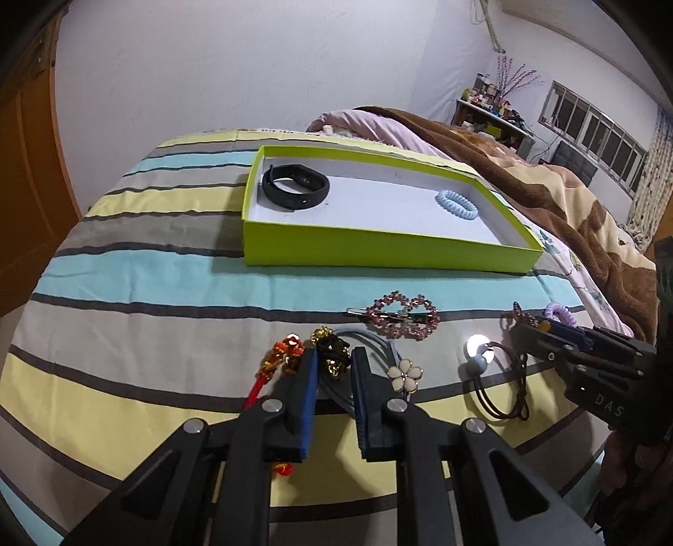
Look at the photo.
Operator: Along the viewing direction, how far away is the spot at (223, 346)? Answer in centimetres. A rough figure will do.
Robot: Around 12 centimetres.
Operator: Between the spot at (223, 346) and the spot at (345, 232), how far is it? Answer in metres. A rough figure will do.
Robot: Around 0.09 metres, point to point.
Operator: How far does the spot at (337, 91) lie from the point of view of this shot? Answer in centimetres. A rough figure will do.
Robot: It's 114 centimetres away.
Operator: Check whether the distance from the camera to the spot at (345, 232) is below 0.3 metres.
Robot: yes
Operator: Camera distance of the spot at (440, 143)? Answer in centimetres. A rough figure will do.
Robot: It's about 57 centimetres away.
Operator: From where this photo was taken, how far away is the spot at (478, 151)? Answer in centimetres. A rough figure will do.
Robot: That's 63 centimetres.
